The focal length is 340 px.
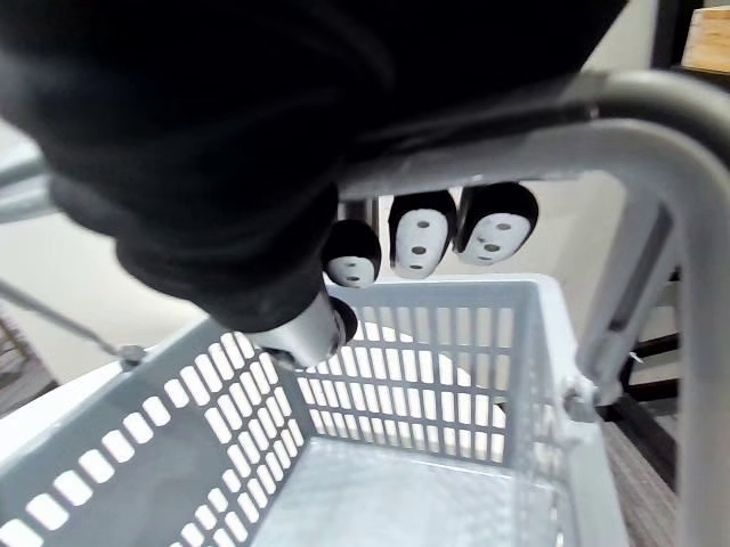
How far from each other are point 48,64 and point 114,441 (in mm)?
239

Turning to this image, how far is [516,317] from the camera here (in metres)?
0.247

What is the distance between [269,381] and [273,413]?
3.1 centimetres

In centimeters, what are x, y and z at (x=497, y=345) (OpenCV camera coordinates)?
(10.9, 4.5, 26.4)

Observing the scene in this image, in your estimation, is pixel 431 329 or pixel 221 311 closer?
pixel 221 311

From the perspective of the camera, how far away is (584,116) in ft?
0.160

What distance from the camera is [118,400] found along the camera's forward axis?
8.51 inches

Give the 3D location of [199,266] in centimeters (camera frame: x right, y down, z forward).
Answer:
(-2.9, -0.4, 6.3)

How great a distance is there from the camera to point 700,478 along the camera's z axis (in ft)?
0.170

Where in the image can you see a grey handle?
[546,127]

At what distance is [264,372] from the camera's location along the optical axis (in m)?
0.324

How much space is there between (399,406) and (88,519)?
237mm

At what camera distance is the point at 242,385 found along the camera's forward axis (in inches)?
11.89

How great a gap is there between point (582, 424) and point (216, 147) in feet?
0.517

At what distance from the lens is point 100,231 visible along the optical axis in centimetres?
6.1

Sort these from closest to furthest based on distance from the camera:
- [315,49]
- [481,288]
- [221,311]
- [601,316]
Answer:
[315,49] < [221,311] < [601,316] < [481,288]

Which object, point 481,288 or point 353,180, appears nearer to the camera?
point 353,180

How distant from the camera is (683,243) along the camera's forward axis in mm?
51
